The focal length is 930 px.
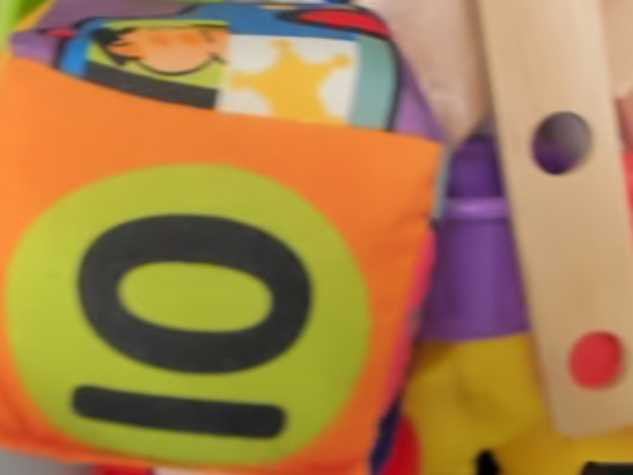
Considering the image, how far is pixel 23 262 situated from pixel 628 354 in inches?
5.47

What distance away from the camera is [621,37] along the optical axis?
24.6 centimetres

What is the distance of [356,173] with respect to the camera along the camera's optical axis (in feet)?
0.507

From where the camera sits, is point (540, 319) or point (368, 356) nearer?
point (368, 356)

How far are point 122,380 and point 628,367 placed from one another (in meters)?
0.120

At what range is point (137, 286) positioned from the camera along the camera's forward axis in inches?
6.09

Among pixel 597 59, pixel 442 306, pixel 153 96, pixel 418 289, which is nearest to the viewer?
pixel 153 96

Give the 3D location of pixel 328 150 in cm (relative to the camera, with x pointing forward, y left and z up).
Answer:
(15.3, -0.2, 1.4)

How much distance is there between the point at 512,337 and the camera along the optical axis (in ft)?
0.793

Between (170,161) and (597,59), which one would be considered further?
(597,59)

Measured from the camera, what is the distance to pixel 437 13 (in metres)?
0.236

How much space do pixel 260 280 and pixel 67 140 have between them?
40 mm

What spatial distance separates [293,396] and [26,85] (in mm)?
71

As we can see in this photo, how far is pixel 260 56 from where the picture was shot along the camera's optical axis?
0.153 m

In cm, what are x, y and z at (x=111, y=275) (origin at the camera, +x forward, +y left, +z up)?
(15.3, 3.4, -0.6)

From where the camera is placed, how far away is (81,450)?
6.64 inches

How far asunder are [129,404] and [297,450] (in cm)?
3.3

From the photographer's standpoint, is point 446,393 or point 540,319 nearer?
point 540,319

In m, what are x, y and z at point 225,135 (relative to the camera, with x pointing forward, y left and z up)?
(0.149, 0.015, 0.016)

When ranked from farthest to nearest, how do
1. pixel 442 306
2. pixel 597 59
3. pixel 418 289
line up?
pixel 442 306, pixel 597 59, pixel 418 289

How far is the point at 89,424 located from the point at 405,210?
6.8 cm

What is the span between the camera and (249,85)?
150 mm

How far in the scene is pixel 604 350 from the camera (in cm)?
22.3
